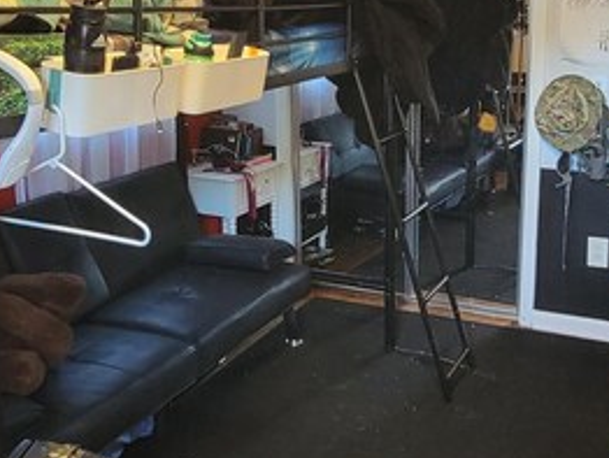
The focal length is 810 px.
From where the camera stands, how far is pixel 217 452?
2.85m

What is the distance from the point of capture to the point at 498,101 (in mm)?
4014

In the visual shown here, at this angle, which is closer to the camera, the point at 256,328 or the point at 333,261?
the point at 256,328

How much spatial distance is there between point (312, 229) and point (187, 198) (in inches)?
37.1

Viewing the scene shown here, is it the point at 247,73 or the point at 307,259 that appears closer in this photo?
the point at 247,73

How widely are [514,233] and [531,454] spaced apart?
2200mm

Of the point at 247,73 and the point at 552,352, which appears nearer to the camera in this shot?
the point at 247,73

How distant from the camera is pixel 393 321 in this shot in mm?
3606

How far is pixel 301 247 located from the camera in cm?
429

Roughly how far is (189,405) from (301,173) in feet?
4.77

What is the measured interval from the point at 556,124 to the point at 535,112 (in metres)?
0.12

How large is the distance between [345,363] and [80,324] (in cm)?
109

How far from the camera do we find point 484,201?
16.9 ft

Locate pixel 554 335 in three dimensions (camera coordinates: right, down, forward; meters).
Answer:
(1.15, 0.49, 3.68)

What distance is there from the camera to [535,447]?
279 cm

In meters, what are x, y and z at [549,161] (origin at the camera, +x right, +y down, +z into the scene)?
(1.10, -0.30, 3.50)

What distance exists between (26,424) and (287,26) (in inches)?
54.3

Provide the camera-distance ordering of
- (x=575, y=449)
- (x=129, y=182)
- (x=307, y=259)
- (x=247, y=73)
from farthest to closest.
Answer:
(x=307, y=259) > (x=129, y=182) > (x=575, y=449) > (x=247, y=73)

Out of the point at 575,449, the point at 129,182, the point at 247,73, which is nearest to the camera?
the point at 247,73

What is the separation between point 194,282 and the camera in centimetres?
333

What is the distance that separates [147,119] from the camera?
1601 mm

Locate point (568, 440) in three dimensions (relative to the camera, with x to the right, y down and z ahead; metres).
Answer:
(0.93, 0.74, 2.83)

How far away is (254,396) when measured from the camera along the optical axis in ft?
10.6
